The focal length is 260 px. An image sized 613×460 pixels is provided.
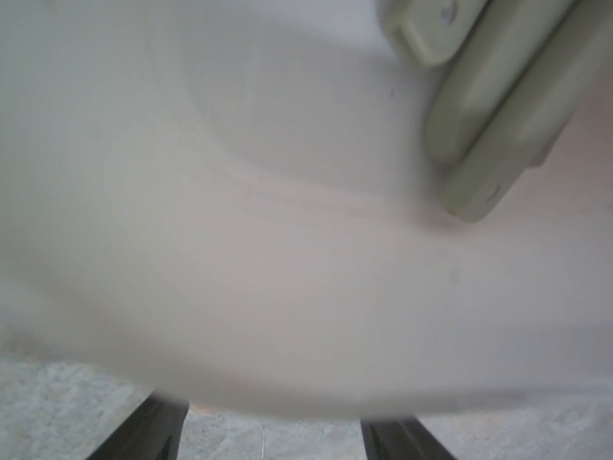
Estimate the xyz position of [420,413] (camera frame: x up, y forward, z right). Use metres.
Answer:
(-0.101, 0.156, 0.066)

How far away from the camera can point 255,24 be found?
0.066 metres

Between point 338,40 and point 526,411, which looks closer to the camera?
point 338,40

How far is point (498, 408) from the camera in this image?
18.2cm

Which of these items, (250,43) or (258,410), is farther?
(258,410)

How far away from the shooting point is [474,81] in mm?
77

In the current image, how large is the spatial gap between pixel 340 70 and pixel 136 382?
12.3 cm

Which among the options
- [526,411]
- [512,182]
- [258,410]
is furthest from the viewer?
[526,411]

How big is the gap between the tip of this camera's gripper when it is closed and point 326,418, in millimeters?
57

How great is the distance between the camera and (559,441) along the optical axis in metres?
0.235

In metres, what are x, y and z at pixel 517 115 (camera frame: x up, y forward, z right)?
(0.030, 0.081, 0.057)

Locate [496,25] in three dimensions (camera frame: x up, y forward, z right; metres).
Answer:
(0.048, 0.074, 0.047)

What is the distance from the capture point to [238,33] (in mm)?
66

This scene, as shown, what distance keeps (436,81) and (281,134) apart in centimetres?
4.9

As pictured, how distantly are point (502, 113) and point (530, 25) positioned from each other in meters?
0.019

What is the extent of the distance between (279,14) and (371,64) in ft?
0.093

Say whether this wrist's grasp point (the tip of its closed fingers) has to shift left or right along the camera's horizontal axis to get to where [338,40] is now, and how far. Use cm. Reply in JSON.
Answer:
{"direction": "right", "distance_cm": 2.0}

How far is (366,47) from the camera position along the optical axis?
76 millimetres

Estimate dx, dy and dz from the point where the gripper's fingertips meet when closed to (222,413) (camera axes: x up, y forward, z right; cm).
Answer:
(-2.2, 1.5, -2.6)

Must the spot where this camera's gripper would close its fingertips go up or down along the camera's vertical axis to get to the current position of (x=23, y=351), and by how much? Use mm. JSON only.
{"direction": "up", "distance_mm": 17}

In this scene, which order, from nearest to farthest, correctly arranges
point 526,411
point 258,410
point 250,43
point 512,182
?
1. point 250,43
2. point 512,182
3. point 258,410
4. point 526,411

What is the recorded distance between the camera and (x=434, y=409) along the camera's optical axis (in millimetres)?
159

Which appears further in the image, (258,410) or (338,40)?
(258,410)

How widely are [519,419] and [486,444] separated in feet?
0.092

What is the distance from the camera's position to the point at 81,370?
81 mm

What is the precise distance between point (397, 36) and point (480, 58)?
0.023 m

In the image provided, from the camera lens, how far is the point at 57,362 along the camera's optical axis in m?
0.077
